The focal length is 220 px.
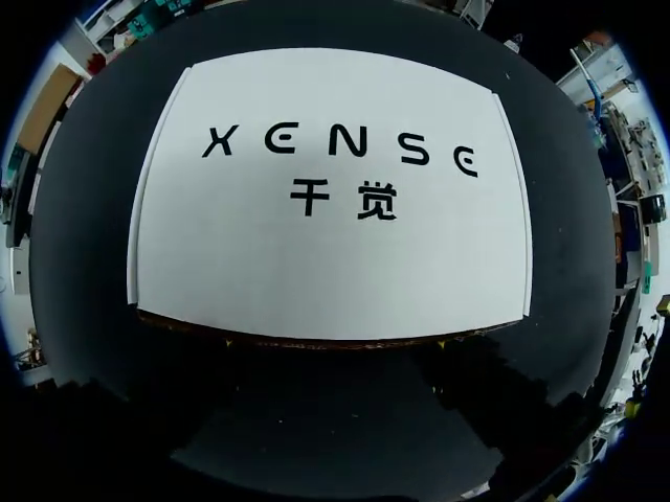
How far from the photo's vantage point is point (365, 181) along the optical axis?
0.077 metres

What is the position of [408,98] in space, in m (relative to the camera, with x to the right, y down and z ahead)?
(0.033, -0.068, 0.082)

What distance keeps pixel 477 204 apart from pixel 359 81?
77 millimetres

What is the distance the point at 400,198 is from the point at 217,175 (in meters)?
0.070

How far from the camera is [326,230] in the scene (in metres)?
0.074

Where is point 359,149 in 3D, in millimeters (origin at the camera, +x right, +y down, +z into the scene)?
(9, -37, 78)

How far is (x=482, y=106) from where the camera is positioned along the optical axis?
0.086 metres

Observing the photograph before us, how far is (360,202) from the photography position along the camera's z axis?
2.98 inches

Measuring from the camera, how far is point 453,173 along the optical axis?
80 mm

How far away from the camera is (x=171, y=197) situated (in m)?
0.071

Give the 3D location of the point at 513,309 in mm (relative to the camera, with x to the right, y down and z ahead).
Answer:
(84, 30, 77)

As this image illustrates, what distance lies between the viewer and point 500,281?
7.8cm

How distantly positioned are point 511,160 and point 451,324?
9.1 centimetres

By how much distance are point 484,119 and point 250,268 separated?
0.134 metres

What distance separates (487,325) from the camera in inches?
2.97

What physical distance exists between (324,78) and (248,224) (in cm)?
7.4

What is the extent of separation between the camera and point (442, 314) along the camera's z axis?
0.245ft

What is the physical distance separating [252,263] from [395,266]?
49mm
